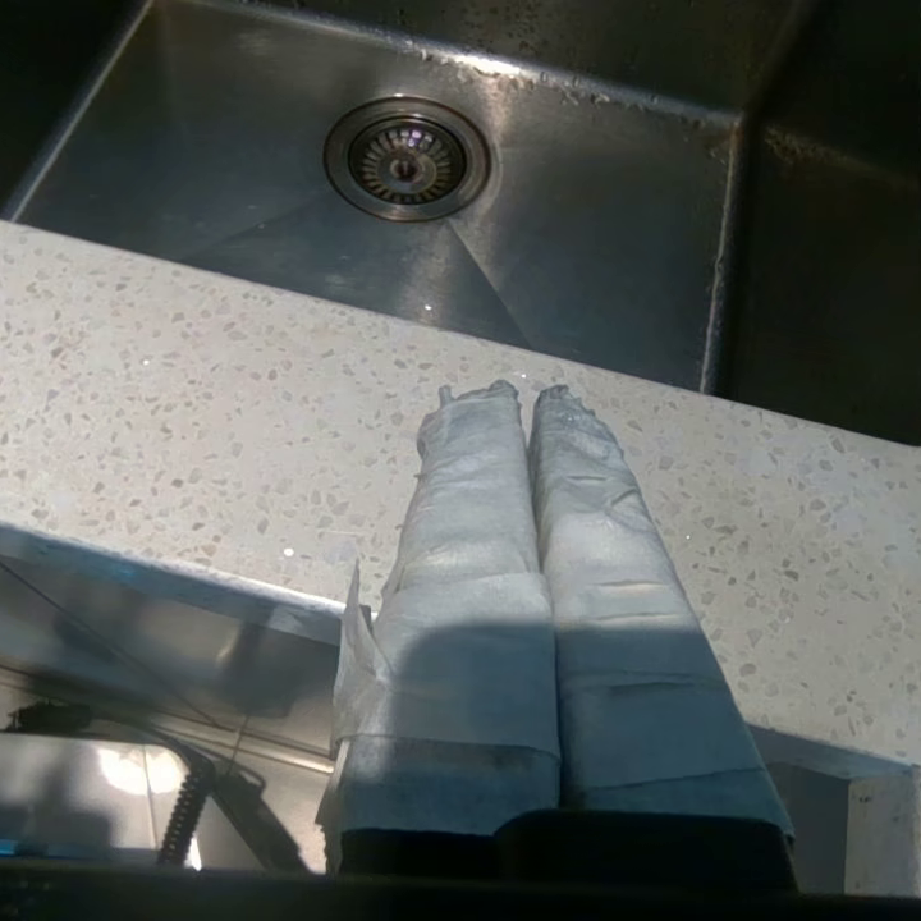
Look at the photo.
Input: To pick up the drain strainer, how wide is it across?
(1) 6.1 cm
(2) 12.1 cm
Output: (2) 12.1 cm
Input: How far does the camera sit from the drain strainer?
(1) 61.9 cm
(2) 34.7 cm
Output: (1) 61.9 cm
